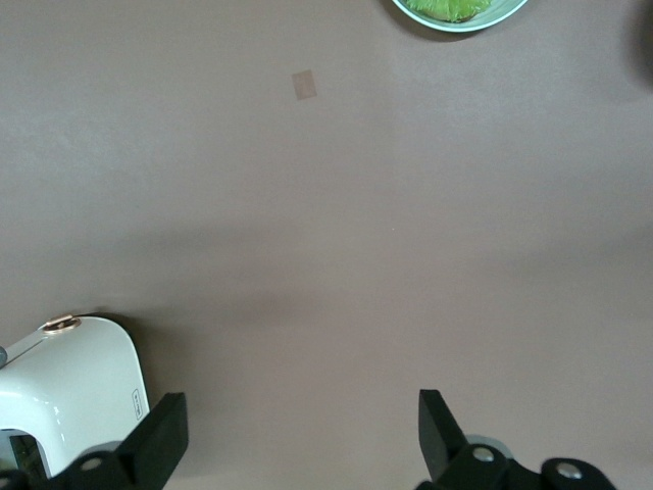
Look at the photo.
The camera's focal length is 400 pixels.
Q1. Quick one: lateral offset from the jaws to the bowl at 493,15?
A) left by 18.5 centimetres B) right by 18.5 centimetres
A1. B)

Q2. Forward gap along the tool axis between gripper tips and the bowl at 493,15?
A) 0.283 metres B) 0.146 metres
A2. A)

